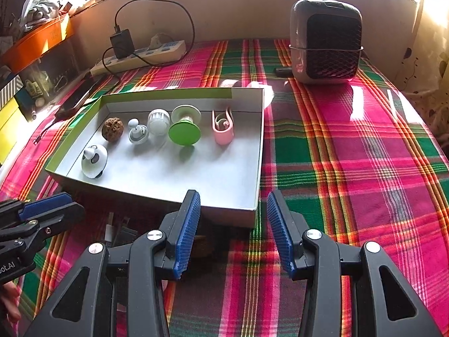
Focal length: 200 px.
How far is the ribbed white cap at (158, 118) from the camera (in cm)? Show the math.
Actual size ≈ 3.2 cm
Endpoints: (158, 108), (158, 136)
Apparent size = 136 − 108 = 28 px
Distance from the camera = focal length × actual size / apparent size = 200 × 3.2 / 28 = 22.9 cm
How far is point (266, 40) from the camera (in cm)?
45.9
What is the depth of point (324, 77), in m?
0.268
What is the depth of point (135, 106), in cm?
26.6
